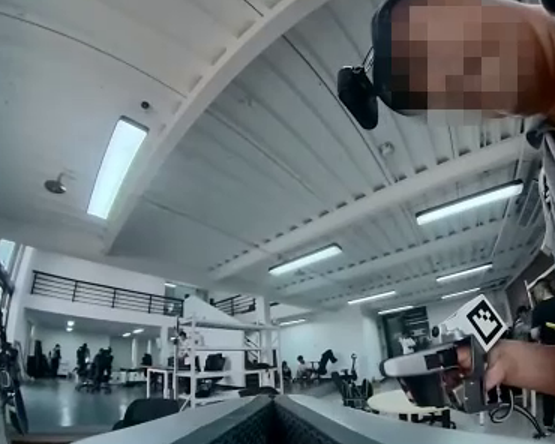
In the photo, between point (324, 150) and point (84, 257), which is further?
point (84, 257)

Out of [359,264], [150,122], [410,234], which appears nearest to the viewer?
[150,122]

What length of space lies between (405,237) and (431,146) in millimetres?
1812

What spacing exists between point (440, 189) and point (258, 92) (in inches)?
88.40

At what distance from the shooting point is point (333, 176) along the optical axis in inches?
90.82

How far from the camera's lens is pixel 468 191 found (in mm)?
2432

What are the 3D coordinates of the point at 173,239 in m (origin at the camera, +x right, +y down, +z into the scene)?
(-1.460, 0.195, 3.026)

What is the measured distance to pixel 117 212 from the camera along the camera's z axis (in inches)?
84.97

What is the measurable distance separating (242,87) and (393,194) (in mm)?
1797

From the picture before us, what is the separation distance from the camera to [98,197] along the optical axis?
65.00 inches

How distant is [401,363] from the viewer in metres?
0.243

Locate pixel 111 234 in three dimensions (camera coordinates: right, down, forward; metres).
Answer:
(-2.010, 0.056, 2.415)

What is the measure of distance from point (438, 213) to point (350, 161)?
1.125 metres

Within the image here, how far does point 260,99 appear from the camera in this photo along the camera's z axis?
161.5 cm

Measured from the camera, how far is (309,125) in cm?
181.5

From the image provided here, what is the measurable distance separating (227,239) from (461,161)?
2.927 metres

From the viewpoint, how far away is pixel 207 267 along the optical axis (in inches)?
154.71

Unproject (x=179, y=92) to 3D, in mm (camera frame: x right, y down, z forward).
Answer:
(-646, -919, 1464)

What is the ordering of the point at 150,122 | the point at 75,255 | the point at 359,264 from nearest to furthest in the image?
the point at 150,122 < the point at 75,255 < the point at 359,264

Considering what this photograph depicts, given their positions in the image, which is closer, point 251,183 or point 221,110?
point 221,110

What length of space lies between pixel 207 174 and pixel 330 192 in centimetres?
128.3

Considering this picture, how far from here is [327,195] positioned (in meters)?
2.549

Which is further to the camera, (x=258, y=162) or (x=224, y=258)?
(x=224, y=258)
